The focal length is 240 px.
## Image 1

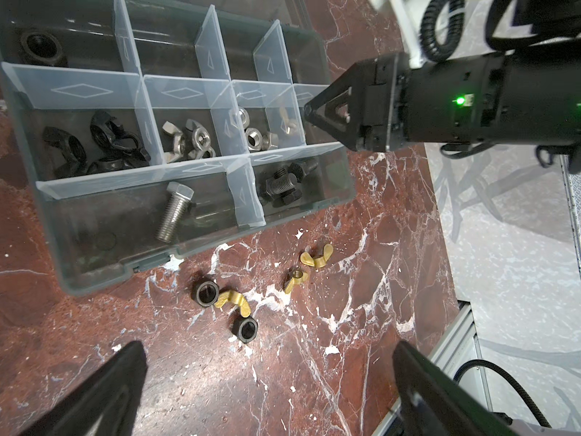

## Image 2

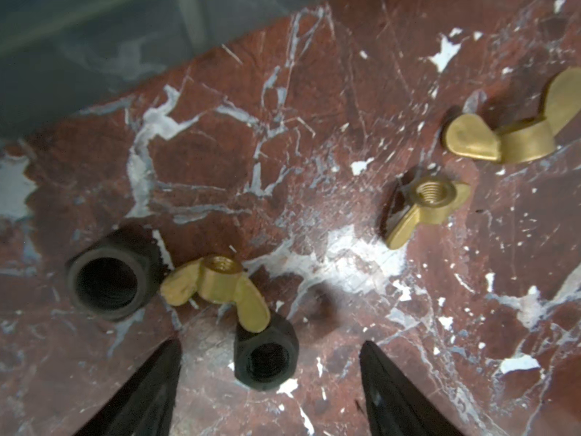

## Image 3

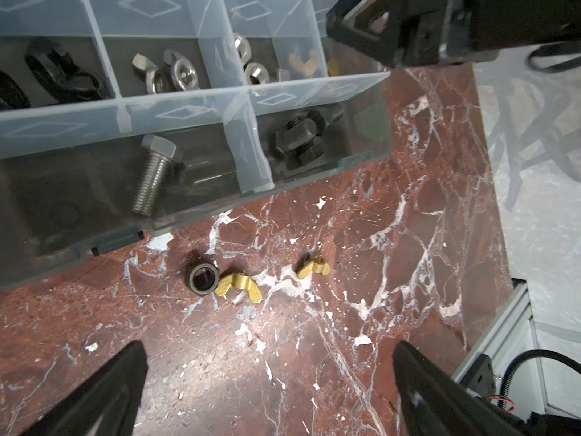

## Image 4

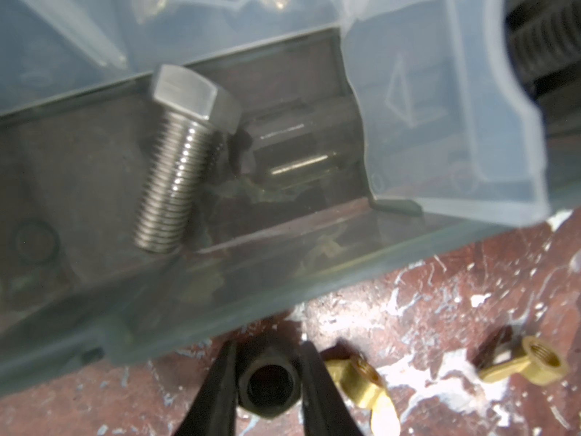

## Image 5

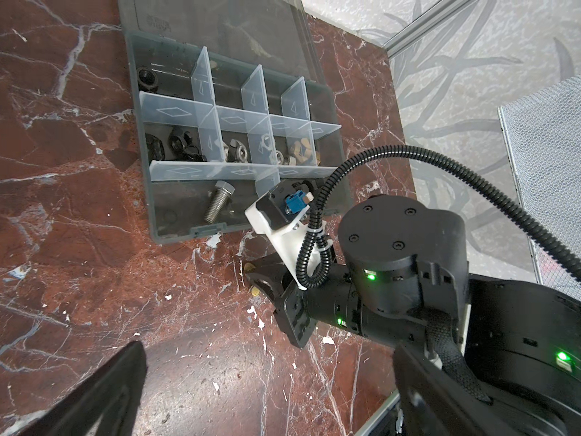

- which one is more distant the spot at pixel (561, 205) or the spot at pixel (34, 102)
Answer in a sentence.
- In terms of distance to the camera, between the spot at pixel (561, 205) and the spot at pixel (34, 102) the larger belongs to the spot at pixel (561, 205).
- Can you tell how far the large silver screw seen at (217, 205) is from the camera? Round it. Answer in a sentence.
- Along the camera's viewing axis, the large silver screw seen at (217, 205) is 29 centimeters out.
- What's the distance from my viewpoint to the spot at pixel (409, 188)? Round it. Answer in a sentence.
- The spot at pixel (409, 188) appears at a camera distance of 64 centimeters.
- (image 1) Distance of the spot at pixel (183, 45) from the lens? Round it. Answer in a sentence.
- The camera's distance to the spot at pixel (183, 45) comes out to 24 centimeters.
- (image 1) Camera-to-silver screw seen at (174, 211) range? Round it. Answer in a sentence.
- The silver screw seen at (174, 211) has a depth from the camera of 21 centimeters.
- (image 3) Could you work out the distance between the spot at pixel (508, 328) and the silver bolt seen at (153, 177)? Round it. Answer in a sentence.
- The distance separating the spot at pixel (508, 328) and the silver bolt seen at (153, 177) is roughly 65 centimeters.
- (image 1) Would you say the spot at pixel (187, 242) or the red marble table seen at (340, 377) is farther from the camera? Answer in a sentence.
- Comparing the red marble table seen at (340, 377) and the spot at pixel (187, 242), the more distant object is the red marble table seen at (340, 377).
